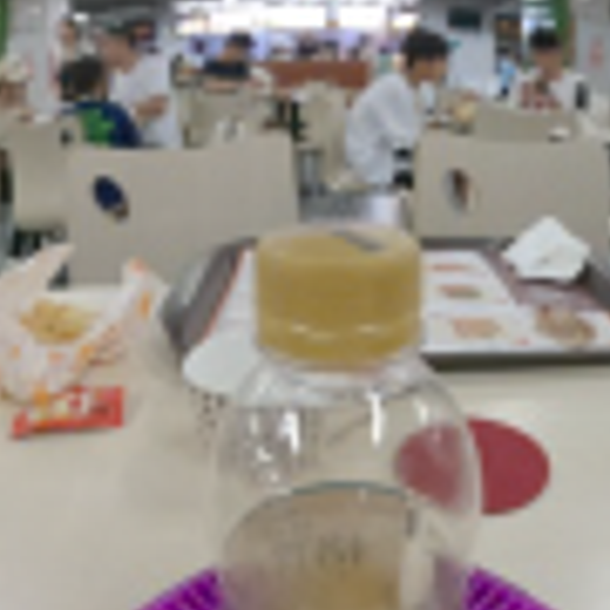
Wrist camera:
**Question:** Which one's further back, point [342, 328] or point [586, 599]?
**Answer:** Point [586, 599]

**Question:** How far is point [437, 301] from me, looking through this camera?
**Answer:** 52.9 centimeters

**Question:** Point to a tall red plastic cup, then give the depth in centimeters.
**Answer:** I don't see the tall red plastic cup anywhere in the frame.

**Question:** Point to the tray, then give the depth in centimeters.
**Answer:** [559, 315], 49.9 centimeters

